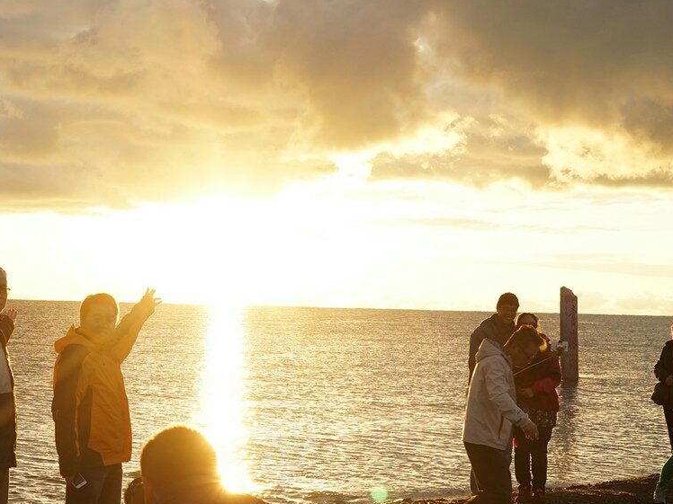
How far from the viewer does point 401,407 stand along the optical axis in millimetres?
37781

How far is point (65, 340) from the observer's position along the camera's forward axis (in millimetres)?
8157

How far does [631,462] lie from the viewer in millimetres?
22547

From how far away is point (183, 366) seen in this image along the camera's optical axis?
64.7m

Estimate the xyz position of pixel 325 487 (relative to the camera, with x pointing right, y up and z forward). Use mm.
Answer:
(-198, -4091, 18717)

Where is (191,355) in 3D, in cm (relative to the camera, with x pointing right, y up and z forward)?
(-1057, -761, 7926)

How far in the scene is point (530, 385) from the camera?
12.4 metres

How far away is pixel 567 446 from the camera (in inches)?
1008

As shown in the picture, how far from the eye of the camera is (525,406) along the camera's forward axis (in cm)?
1248

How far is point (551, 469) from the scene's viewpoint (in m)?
20.9

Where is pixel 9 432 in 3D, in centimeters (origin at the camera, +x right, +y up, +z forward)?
(-231, -128, 763)

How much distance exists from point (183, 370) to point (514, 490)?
153ft

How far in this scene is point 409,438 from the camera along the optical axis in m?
27.3
